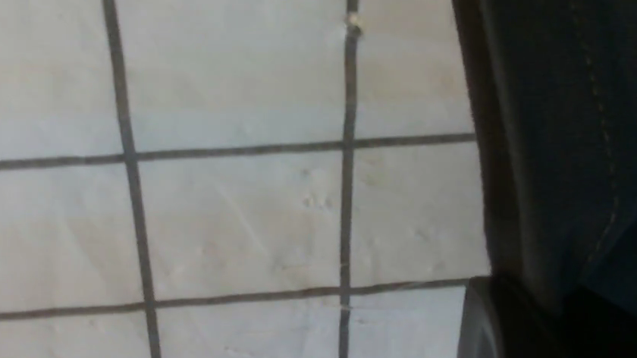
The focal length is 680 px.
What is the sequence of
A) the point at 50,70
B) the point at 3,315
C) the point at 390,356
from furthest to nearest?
the point at 390,356 → the point at 3,315 → the point at 50,70

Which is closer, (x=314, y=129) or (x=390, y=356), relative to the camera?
(x=314, y=129)

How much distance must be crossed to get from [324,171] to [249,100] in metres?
0.024

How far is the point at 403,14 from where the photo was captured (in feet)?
0.454

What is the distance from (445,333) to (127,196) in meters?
0.089

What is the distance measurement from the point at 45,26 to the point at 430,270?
0.104 meters

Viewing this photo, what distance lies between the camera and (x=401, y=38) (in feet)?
0.462

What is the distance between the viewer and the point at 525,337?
9.8cm

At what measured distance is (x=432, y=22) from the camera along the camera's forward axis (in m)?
0.140

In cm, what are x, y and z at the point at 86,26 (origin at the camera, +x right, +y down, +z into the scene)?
(-4.5, -2.9, 12.9)

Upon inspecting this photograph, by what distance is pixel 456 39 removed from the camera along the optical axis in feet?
0.469

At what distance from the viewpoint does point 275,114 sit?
14.4cm

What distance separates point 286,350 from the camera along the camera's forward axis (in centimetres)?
17.6

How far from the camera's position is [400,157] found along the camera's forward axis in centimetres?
15.4

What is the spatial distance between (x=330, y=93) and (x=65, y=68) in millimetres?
54

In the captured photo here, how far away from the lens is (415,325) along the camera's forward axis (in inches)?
7.01

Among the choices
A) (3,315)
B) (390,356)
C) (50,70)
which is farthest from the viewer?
(390,356)

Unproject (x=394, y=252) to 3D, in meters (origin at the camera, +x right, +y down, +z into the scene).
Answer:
(0.018, 0.017, 0.166)

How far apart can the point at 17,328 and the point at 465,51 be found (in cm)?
12.0

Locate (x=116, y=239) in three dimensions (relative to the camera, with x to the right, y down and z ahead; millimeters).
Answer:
(-46, 14, 153)
